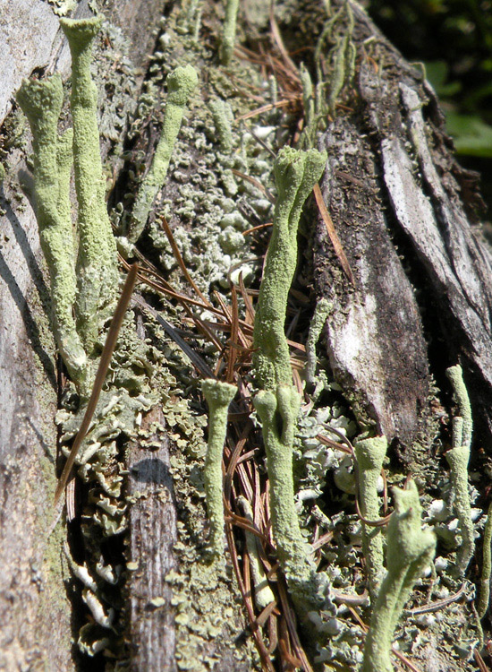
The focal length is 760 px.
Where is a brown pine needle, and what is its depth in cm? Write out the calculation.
Position in the image: (99, 376)
Edges: (55, 505), (137, 263)
Apparent size = √((137 - 55)² + (505 - 263)²) = 256 px
Real size ≈ 2.4 cm
Depth = focal length × real size / apparent size = 760 × 2.4 / 256 = 7.1 cm
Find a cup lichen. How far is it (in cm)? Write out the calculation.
Position in the image: (278, 376)
Edges: (282, 150), (303, 624)
Apparent size = √((303 - 282)² + (624 - 150)²) = 474 px
Real size ≈ 4.7 cm
Depth = focal length × real size / apparent size = 760 × 4.7 / 474 = 7.5 cm
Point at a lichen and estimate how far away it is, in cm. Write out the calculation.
Position in the image: (89, 189)
Edges: (79, 20), (92, 350)
Apparent size = √((92 - 79)² + (350 - 20)²) = 330 px
Real size ≈ 3.5 cm
Depth = focal length × real size / apparent size = 760 × 3.5 / 330 = 8.1 cm
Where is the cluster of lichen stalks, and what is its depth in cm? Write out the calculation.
Position in the image: (95, 229)
Edges: (81, 396), (95, 17)
Apparent size = √((95 - 81)² + (396 - 17)²) = 379 px
Real size ≈ 3.9 cm
Depth = focal length × real size / apparent size = 760 × 3.9 / 379 = 7.8 cm
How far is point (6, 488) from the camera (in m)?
0.07
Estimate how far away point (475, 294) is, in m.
0.10
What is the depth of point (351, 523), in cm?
8.2
